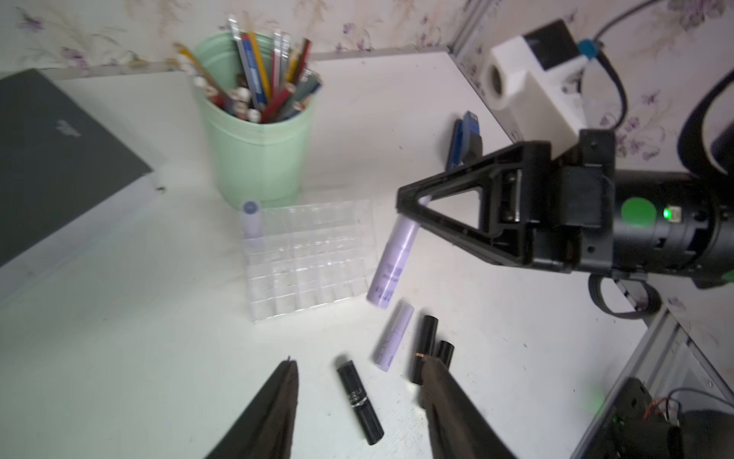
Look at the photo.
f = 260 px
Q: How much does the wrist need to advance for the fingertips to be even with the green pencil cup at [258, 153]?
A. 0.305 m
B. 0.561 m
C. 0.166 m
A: C
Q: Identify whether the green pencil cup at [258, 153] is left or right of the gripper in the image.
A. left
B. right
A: A
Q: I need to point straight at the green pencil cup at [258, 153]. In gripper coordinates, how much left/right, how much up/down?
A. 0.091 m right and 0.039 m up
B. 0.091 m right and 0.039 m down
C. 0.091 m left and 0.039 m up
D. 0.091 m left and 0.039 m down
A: C
